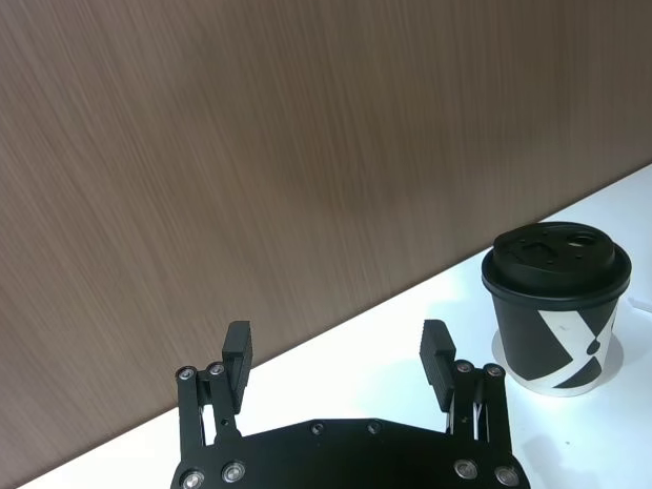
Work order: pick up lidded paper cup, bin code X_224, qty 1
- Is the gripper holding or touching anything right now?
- No, the jaws are open with nothing between them.
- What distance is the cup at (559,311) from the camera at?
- 250 millimetres
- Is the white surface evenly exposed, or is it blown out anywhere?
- It's blown out to pure white in places, mostly toward the bottom near the gripper.
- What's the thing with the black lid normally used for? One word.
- Drinking
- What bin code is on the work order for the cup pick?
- Bin code X_224
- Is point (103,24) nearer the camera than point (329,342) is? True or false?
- True
